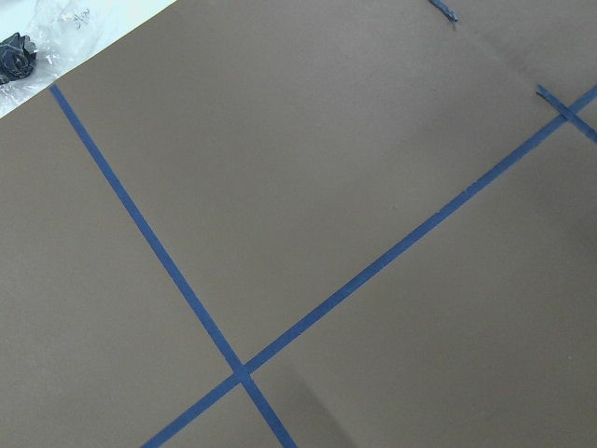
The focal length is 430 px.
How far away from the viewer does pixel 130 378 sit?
395mm

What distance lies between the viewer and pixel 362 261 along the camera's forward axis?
0.407 metres

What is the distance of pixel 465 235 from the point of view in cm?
40.4

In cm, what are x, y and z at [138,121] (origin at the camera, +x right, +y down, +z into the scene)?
(-17.7, -11.6, 48.0)

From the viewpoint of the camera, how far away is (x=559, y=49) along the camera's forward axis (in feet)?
1.487

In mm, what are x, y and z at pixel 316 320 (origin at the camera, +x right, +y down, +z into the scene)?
(16, 85, 394)

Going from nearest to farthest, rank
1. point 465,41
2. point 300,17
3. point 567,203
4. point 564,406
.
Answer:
point 564,406
point 567,203
point 465,41
point 300,17

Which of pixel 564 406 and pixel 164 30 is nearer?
pixel 564 406

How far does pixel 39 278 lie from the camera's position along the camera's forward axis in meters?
0.434

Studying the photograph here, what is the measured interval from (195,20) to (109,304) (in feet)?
1.116

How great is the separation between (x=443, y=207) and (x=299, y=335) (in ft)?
0.595

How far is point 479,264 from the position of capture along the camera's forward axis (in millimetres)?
395

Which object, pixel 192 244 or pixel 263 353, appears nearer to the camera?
pixel 263 353

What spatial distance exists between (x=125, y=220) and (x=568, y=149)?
0.445m

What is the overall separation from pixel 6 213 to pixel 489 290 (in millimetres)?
493

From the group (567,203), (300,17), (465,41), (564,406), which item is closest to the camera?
(564,406)

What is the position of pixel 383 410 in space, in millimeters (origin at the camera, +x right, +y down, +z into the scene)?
(71, 155, 365)

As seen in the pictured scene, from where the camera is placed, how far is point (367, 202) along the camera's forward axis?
1.391 feet

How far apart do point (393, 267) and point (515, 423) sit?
6.27 inches

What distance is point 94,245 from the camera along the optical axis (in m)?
0.439

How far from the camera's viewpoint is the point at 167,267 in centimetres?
42.4

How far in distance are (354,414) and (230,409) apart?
0.352 feet
